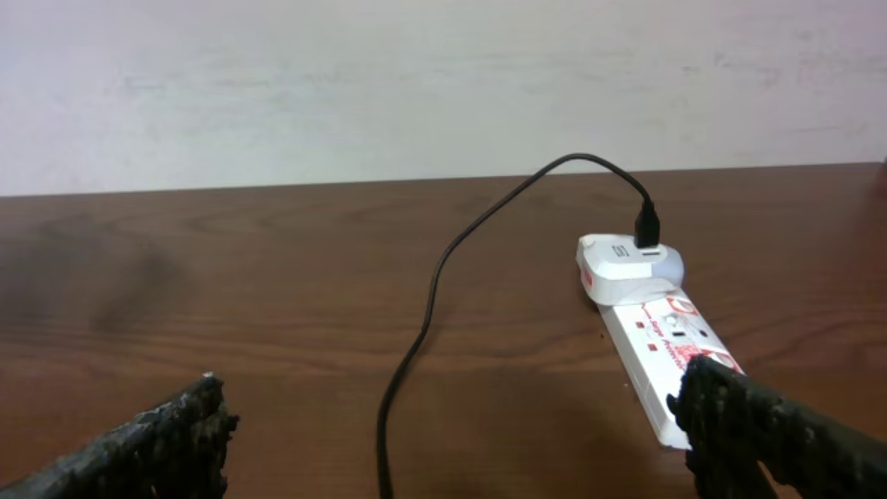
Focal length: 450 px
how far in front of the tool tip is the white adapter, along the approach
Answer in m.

0.190 meters

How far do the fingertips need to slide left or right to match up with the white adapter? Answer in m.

right 0.153 meters

